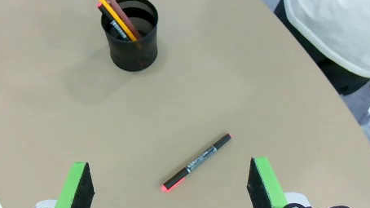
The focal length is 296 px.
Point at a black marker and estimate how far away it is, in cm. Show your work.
Pixel: (197, 162)
Endpoints: (162, 190), (230, 136)
Size in the image = √((230 − 162)² + (190 − 136)²) = 87 px
Physical size ≈ 13.2 cm
Distance = focal length × physical size / size in the image = 296 × 13.2 / 87 = 44.9 cm
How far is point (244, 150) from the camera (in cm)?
44.6
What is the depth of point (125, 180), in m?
0.424
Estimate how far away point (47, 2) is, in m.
0.546
